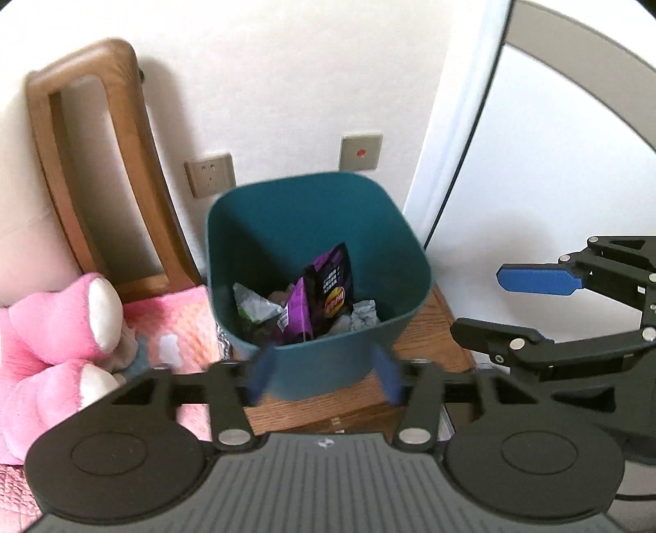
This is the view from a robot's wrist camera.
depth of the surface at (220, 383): 3.2 in.
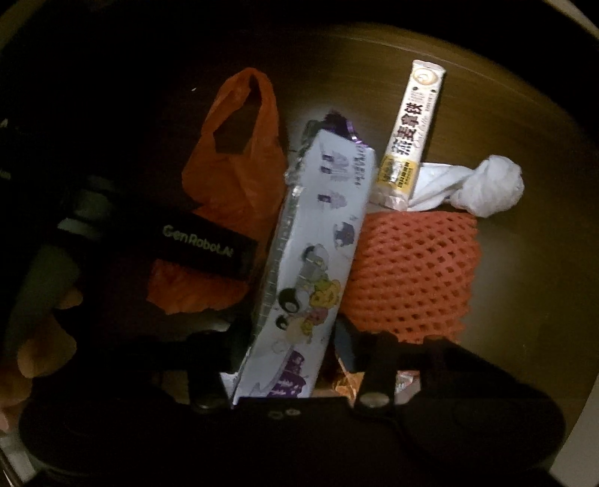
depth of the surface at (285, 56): 8.0 in.
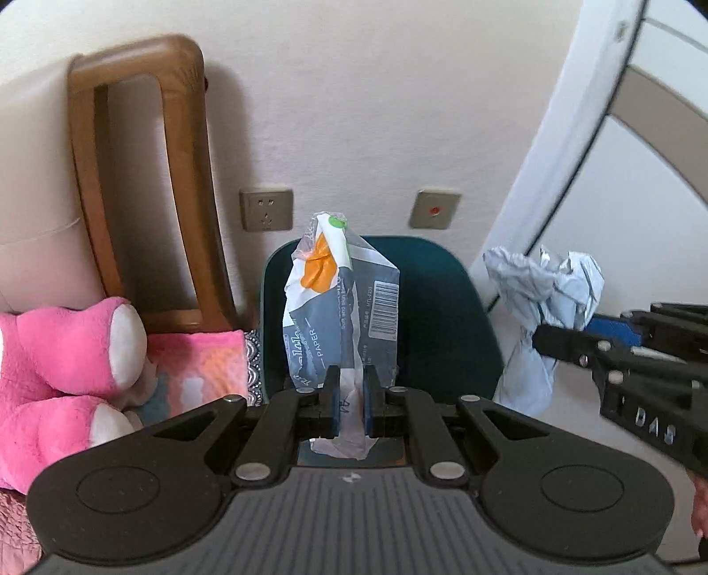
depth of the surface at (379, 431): 3.5 in.
